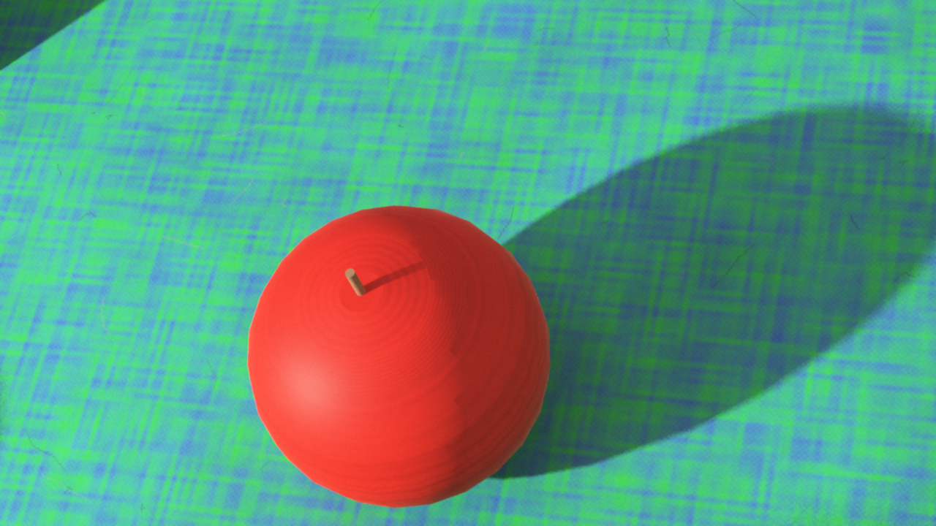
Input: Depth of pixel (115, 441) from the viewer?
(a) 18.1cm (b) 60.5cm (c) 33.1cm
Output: (b) 60.5cm
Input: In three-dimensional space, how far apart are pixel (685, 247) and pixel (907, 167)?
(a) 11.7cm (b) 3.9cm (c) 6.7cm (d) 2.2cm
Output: (c) 6.7cm
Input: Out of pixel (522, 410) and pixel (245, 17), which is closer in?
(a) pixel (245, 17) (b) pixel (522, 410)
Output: (b) pixel (522, 410)
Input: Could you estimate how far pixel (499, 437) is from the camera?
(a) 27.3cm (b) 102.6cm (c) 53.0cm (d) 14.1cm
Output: (c) 53.0cm
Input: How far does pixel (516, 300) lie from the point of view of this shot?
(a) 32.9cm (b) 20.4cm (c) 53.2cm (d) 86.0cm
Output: (c) 53.2cm
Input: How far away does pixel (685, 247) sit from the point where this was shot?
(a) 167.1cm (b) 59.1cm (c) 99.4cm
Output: (b) 59.1cm
